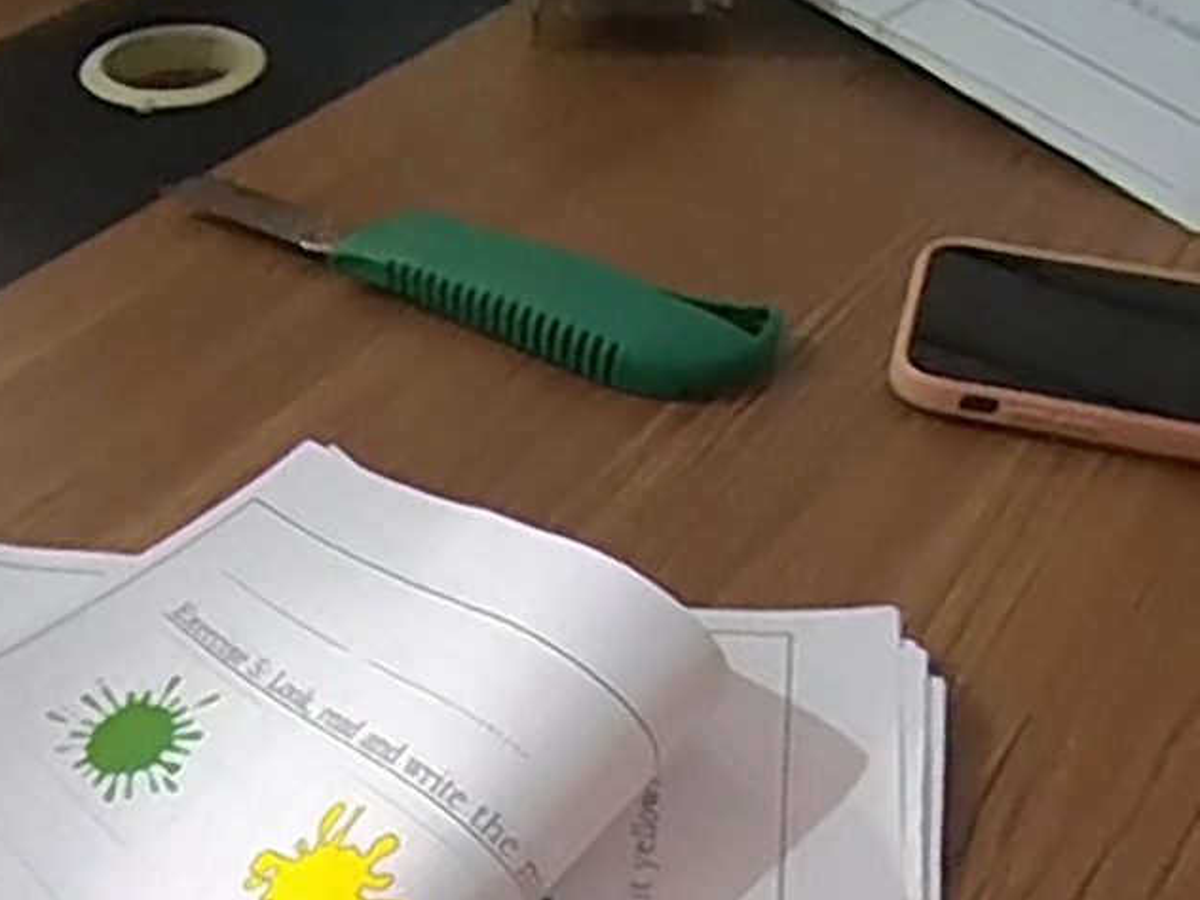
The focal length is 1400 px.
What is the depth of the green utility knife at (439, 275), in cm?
42.0
